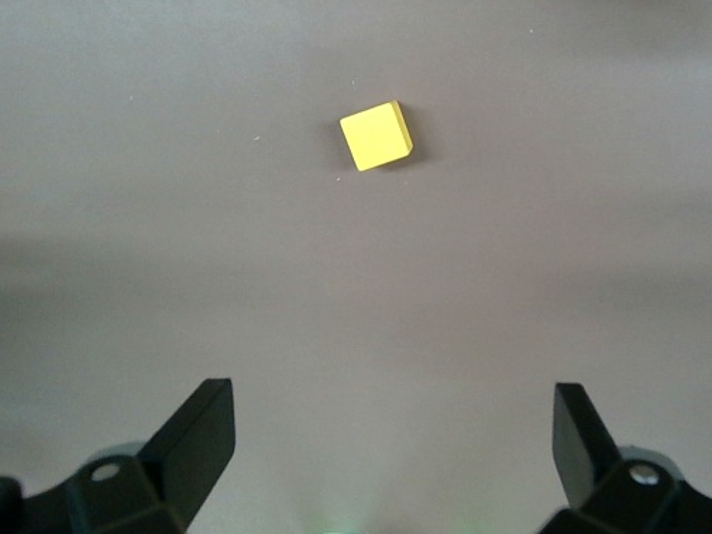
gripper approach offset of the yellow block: 0.324 m
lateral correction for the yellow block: Left
